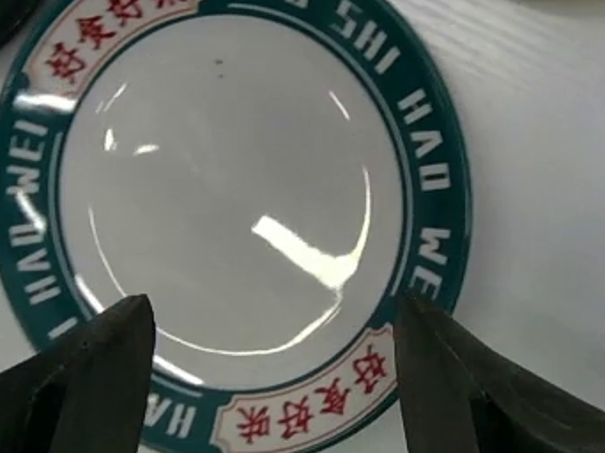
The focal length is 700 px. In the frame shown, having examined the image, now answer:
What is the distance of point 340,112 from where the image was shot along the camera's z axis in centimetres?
26.1

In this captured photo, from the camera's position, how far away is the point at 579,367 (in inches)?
9.53

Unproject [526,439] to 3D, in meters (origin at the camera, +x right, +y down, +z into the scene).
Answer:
(0.023, 0.022, 0.073)

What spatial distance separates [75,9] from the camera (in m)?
0.273

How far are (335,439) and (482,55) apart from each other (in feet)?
0.477

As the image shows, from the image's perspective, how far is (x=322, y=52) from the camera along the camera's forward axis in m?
0.256

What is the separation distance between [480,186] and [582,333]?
61 millimetres

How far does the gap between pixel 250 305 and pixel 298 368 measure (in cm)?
3.1

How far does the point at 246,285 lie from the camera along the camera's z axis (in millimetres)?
281

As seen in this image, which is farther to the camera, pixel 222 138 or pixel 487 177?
pixel 222 138

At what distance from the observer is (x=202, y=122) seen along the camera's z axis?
0.280m

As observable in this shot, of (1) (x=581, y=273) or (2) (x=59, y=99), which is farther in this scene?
(2) (x=59, y=99)

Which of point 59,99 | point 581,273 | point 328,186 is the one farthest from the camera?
point 59,99

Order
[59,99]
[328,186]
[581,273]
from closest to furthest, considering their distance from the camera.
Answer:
1. [581,273]
2. [328,186]
3. [59,99]

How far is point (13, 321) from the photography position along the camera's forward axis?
0.323m

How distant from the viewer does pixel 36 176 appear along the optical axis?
0.294 meters

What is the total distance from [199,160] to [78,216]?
63 millimetres

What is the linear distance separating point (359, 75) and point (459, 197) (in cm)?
5.8

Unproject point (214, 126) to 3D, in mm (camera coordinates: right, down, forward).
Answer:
(-35, -40, 278)

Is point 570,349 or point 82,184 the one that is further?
point 82,184

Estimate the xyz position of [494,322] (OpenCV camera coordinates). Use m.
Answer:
(0.068, 0.034, 0.250)

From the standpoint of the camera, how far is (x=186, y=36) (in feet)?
0.900

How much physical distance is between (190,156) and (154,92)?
0.030 m
